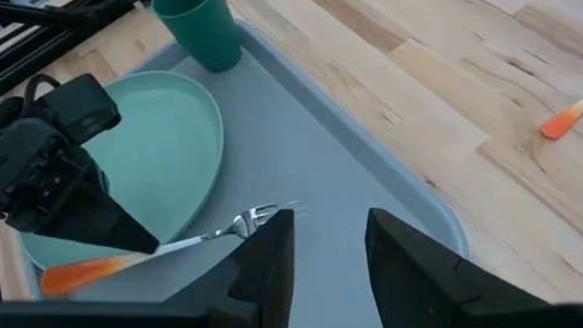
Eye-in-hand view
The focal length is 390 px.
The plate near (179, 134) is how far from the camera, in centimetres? I'd say 45.3 cm.
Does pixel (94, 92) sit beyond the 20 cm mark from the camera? Yes.
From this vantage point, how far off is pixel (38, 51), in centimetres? Around 60.5 cm.
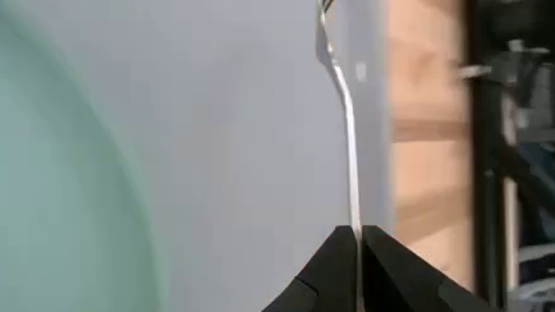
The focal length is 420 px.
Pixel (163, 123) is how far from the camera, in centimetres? I'd say 18.7 cm.
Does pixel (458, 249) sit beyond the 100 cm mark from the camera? No.
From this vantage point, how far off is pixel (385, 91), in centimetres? Around 28.9 cm.
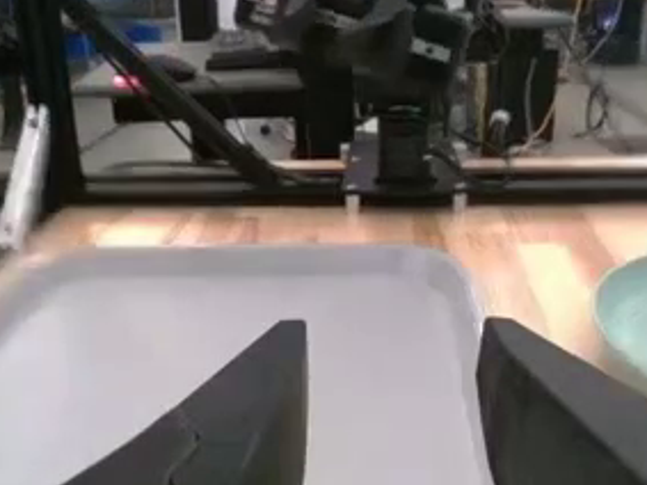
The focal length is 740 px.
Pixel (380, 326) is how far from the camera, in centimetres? I'd say 51.8 cm.
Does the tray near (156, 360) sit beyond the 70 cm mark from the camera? No.
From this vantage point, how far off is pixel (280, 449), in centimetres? Around 8.2 cm.
